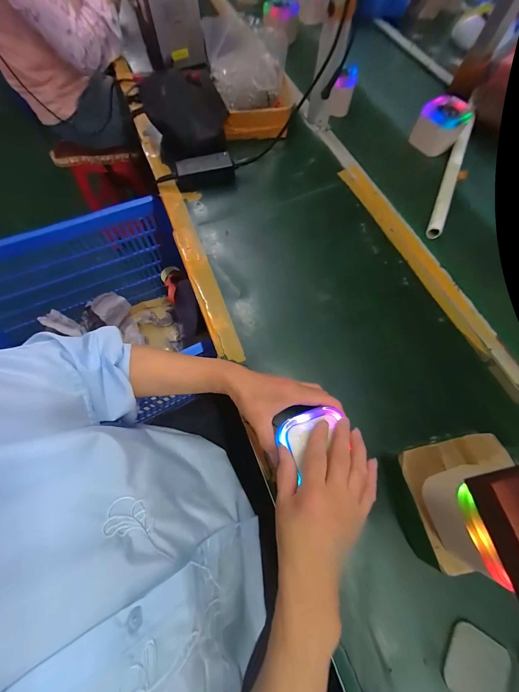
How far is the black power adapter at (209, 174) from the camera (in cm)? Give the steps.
Opposite edges: (176, 179), (234, 168)
Actual size: about 12.7 cm
Size in pixels = sqrt((234 - 176)^2 + (179 - 168)^2) = 59 px
Focal length: about 250 px
Depth = focal length * actual size / size in pixels = 250 * 12.7 / 59 = 53.8 cm
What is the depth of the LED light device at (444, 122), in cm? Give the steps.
Opposite edges: (457, 97), (421, 153)
Actual size: about 15.6 cm
Size in pixels = sqrt((457 - 421)^2 + (153 - 97)^2) = 67 px
Depth = focal length * actual size / size in pixels = 250 * 15.6 / 67 = 58.2 cm
